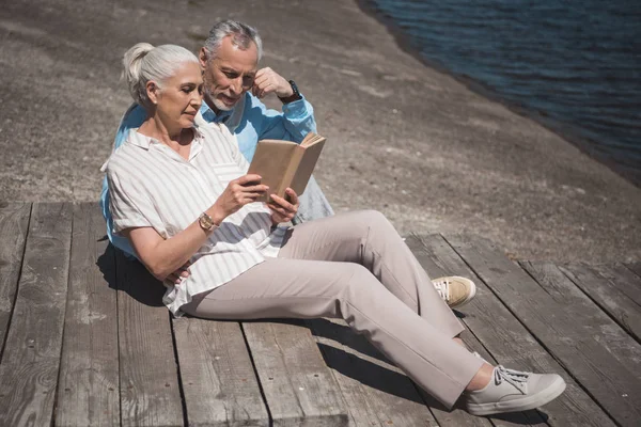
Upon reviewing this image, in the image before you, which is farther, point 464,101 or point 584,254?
point 464,101

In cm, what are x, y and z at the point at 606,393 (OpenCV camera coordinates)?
(122, 77, 364)

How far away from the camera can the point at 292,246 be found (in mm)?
3863

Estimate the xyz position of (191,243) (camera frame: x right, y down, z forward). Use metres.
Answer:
(-0.50, 0.12, 3.31)

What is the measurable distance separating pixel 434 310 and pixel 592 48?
1178cm

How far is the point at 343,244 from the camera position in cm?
382

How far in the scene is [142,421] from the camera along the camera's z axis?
115 inches

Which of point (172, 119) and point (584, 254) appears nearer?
point (172, 119)

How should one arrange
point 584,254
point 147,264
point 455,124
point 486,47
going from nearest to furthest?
point 147,264, point 584,254, point 455,124, point 486,47

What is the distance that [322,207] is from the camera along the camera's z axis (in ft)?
15.3

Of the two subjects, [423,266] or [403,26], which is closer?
[423,266]

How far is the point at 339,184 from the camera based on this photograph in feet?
22.8

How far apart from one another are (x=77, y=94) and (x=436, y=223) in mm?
3643

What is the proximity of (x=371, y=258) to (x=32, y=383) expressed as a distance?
150 cm

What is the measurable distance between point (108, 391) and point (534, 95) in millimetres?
9774

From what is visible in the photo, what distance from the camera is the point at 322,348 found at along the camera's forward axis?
370 centimetres

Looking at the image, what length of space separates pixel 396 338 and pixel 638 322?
1661mm

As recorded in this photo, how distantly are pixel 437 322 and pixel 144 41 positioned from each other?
7113mm

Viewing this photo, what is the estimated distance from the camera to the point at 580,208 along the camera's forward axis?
7.44 m

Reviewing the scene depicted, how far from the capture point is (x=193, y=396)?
3.06 metres

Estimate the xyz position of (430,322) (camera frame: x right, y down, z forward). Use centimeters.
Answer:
(45, 45, 352)

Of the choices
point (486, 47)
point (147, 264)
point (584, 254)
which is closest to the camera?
point (147, 264)

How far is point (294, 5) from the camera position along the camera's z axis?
45.8 feet
